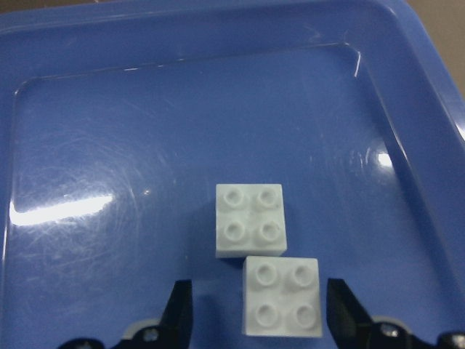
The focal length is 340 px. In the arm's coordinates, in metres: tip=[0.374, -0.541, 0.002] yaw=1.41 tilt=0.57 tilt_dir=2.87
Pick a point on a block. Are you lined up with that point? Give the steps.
Block: at (251, 227)
Going straight down, the gripper lands at: (258, 296)
Gap right in the image ≈ -0.004 m
Gap up in the image ≈ 0.029 m
Image right, in the arm's axes = (cos(yaw), sin(yaw)) = (cos(1.41), sin(1.41)) = (0.160, 0.987)
Image up, in the arm's axes = (-sin(yaw), cos(yaw)) = (-0.987, 0.160)
Move = gap right × image right + gap up × image up = -0.004 × (0.160, 0.987) + 0.029 × (-0.987, 0.160) = (-0.029, 0.001) m
Target = tip + move = (0.374, -0.541) + (-0.029, 0.001) = (0.345, -0.540) m
Distance to move = √((-0.029)² + 0.001²) = 0.029 m
Lined up (within 0.02 m)? 0.029 ≥ 0.02, so no
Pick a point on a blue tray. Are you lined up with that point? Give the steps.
Blue tray: at (138, 105)
Going straight down, the gripper lands at: (258, 296)
Gap right in the image ≈ -0.067 m
Gap up in the image ≈ 0.110 m
Image right, in the arm's axes = (cos(yaw), sin(yaw)) = (cos(1.41), sin(1.41)) = (0.160, 0.987)
Image up, in the arm's axes = (-sin(yaw), cos(yaw)) = (-0.987, 0.160)
Move = gap right × image right + gap up × image up = -0.067 × (0.160, 0.987) + 0.110 × (-0.987, 0.160) = (-0.119, -0.049) m
Target = tip + move = (0.374, -0.541) + (-0.119, -0.049) = (0.255, -0.590) m
Distance to move = √((-0.119)² + (-0.049)²) = 0.129 m
Lined up (within 0.02 m)? 0.129 ≥ 0.02, so no
